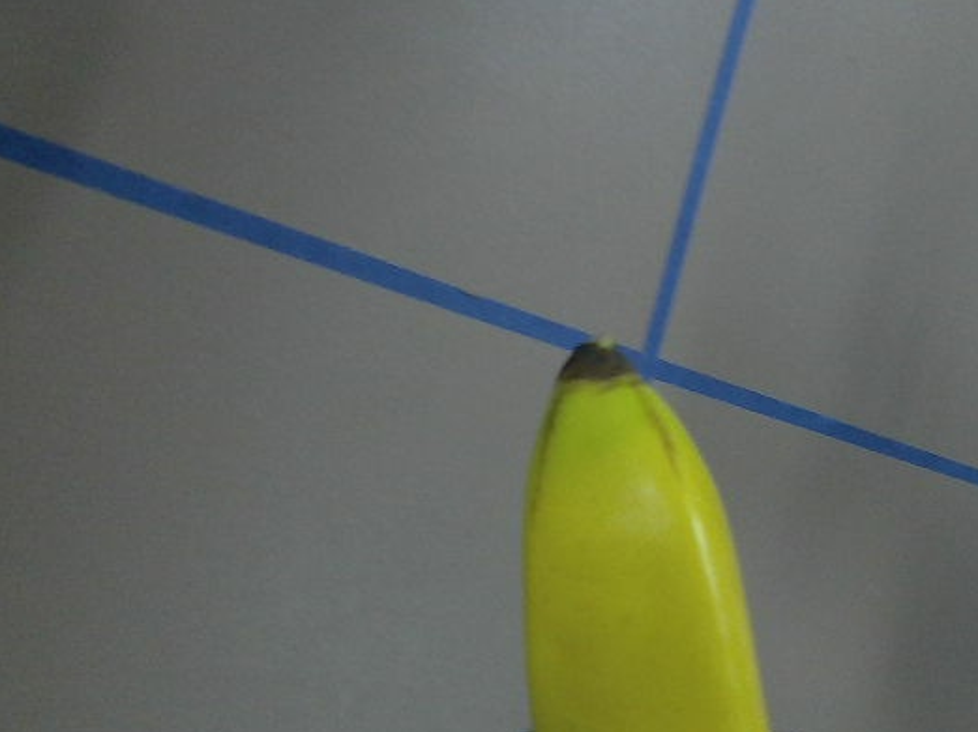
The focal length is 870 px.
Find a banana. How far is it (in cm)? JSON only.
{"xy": [639, 641], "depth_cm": 11.8}
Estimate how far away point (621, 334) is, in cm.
40.3
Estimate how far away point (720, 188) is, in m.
0.42
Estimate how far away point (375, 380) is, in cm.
34.6
